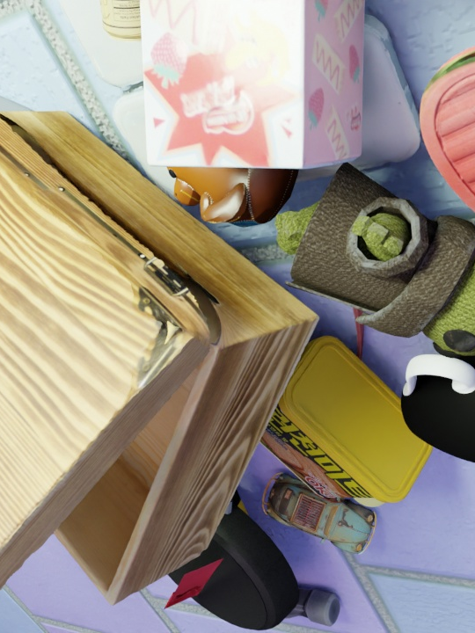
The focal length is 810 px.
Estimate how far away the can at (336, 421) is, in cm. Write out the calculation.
Opposite edges: (289, 380), (408, 493)
Real span ≈ 13.2 cm
Span in pixels = sqrt((408 - 289)^2 + (493 - 380)^2) = 164 px
Distance = focal length * real span / span in pixels = 810 * 13.2 / 164 = 65.2 cm
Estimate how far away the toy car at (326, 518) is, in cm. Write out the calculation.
Opposite edges: (264, 488), (372, 536)
Real span ≈ 11.2 cm
Span in pixels = sqrt((372 - 264)^2 + (536 - 488)^2) = 118 px
Distance = focal length * real span / span in pixels = 810 * 11.2 / 118 = 76.9 cm
